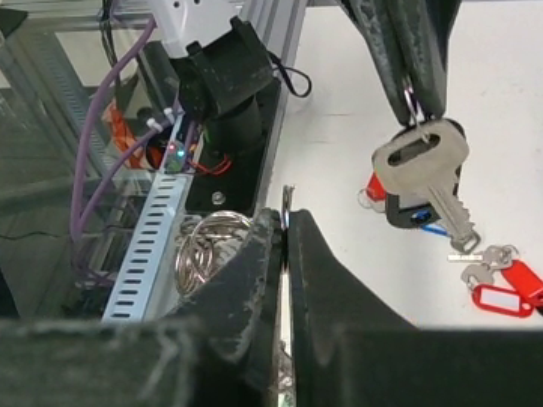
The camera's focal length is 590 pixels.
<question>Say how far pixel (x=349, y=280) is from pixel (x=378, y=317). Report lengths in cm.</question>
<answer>1.7 cm</answer>
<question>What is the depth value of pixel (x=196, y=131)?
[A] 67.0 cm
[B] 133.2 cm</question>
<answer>A</answer>
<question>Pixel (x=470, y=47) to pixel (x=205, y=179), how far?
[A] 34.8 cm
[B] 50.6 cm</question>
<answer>A</answer>
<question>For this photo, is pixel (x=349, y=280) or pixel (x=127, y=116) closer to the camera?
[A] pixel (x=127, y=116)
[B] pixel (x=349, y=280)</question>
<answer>B</answer>
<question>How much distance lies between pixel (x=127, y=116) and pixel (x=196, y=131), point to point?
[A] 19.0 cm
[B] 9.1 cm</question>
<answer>B</answer>
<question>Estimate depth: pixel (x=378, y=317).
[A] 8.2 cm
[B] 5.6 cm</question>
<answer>A</answer>
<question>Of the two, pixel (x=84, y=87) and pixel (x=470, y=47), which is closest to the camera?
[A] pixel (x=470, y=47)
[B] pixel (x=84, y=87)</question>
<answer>A</answer>
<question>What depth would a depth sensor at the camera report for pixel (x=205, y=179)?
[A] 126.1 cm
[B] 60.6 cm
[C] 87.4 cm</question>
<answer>B</answer>
